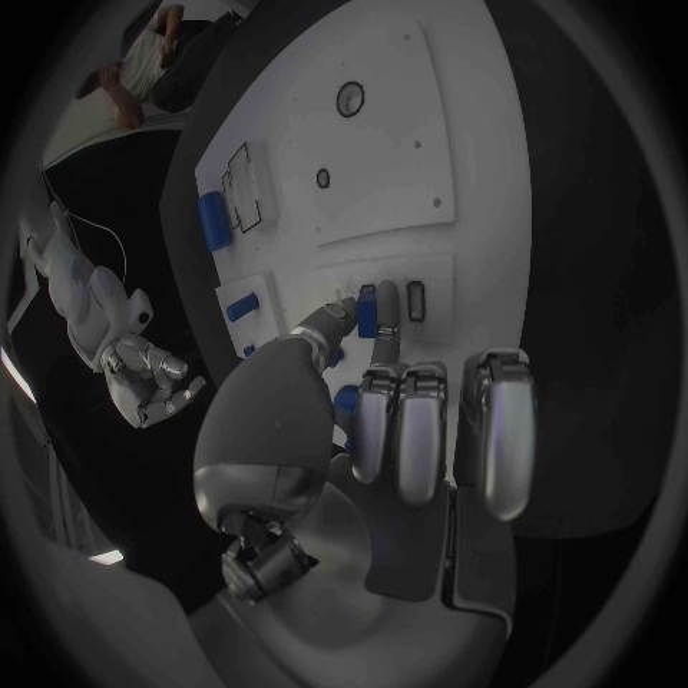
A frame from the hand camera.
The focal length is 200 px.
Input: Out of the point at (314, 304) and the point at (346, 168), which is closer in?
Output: the point at (346, 168)
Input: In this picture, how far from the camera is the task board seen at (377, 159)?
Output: about 4.0 inches
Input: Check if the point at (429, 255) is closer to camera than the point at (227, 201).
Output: yes
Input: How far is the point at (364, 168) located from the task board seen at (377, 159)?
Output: about 0.4 inches
